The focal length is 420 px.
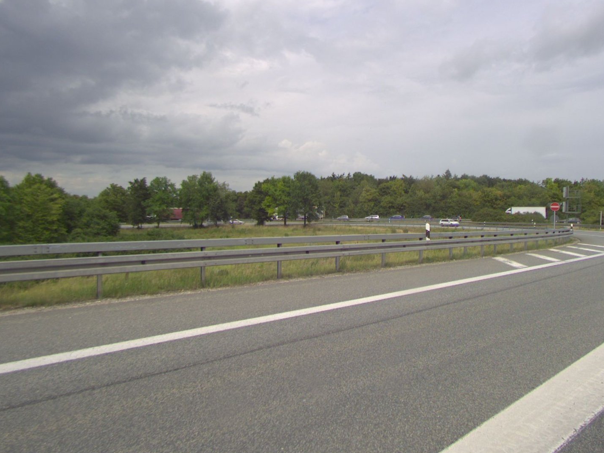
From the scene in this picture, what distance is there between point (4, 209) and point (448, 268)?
51095mm

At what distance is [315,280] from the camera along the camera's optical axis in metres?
9.53

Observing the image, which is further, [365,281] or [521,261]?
[521,261]

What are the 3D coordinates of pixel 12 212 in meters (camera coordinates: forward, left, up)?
(50.73, 33.25, 1.54)

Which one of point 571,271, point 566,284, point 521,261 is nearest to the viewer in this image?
point 566,284

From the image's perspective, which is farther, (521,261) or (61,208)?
(61,208)

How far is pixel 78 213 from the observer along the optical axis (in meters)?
59.1

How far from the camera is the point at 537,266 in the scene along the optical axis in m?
12.2

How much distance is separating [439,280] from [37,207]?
49.4m

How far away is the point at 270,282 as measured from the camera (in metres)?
9.67

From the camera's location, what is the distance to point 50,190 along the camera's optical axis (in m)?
52.4

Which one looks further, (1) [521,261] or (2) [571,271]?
(1) [521,261]

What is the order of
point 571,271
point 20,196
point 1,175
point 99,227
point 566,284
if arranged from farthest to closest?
point 99,227
point 20,196
point 1,175
point 571,271
point 566,284

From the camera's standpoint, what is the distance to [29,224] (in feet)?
153

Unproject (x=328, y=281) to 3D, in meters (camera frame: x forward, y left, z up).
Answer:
(9.37, -0.61, -1.18)

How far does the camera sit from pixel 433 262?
14020 millimetres

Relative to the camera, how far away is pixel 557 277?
393 inches

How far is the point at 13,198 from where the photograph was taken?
45.7m

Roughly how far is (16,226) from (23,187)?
593 centimetres

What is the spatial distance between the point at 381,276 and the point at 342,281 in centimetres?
134

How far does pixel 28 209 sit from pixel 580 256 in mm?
52073

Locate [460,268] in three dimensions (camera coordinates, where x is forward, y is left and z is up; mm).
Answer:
(11949, -4616, -1161)

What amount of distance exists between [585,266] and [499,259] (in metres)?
2.63
